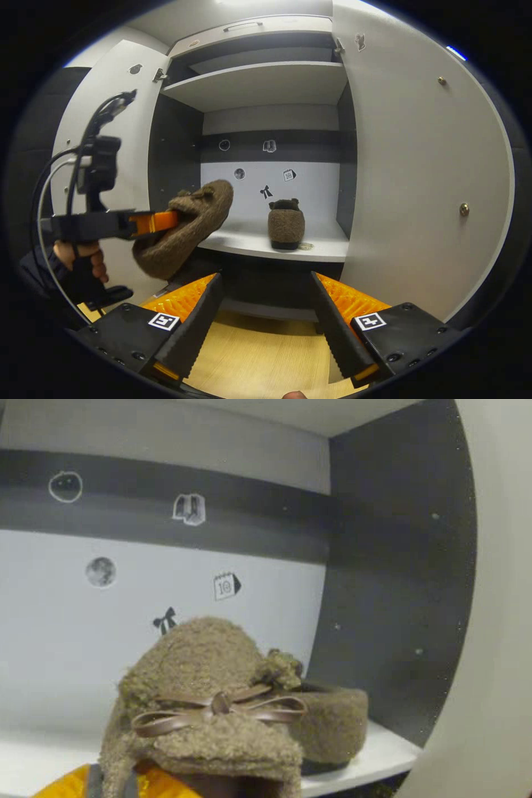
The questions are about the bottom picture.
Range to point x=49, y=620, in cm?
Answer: 41 cm
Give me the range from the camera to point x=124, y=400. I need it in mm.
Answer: 404 mm
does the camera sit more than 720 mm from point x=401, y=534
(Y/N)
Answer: N
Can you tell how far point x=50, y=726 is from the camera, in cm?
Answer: 29 cm
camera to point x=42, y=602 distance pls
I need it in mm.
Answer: 404 mm
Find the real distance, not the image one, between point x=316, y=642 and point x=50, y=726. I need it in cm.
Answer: 42 cm
